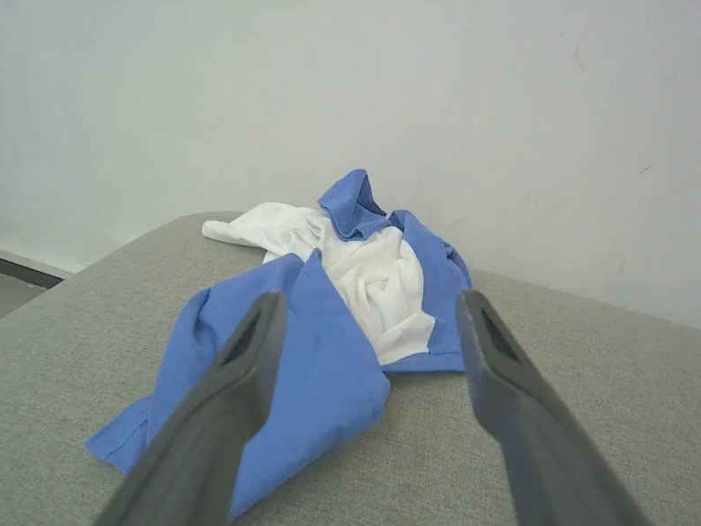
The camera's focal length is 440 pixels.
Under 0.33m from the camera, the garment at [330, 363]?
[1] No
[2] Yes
[2]
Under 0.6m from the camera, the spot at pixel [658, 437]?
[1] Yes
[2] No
[1]
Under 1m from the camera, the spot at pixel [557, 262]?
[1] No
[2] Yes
[2]
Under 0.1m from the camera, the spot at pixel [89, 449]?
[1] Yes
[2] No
[2]
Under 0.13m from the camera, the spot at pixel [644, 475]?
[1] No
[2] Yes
[1]
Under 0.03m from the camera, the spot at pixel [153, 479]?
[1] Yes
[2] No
[2]
